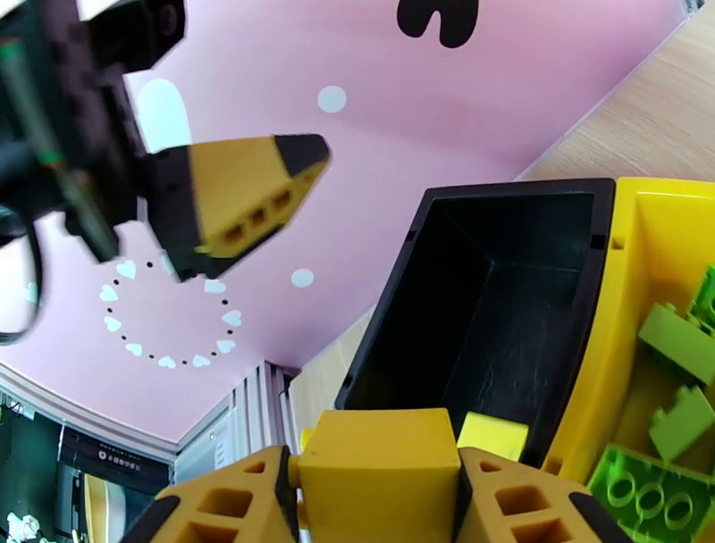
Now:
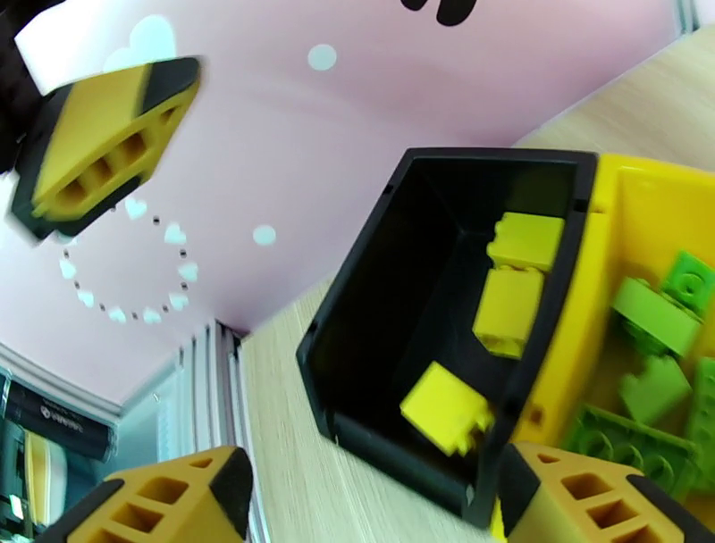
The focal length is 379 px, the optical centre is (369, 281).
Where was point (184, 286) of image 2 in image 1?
[230, 331]
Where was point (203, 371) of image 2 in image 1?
[255, 411]
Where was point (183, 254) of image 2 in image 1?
[225, 302]
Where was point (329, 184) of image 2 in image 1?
[359, 222]
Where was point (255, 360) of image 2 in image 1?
[304, 397]
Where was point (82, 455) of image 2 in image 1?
[141, 492]
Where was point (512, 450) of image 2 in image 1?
on the gripper
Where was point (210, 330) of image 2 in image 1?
[260, 370]
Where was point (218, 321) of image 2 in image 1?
[267, 361]
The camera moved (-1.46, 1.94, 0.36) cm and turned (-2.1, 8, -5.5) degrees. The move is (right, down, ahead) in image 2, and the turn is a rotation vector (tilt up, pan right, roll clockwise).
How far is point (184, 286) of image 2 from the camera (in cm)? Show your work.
In image 1: (230, 331)
Lens distortion: too large to triangulate
Depth ≈ 36.8 cm
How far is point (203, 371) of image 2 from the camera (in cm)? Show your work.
In image 1: (255, 411)
Lens distortion: too large to triangulate
Depth ≈ 37.3 cm
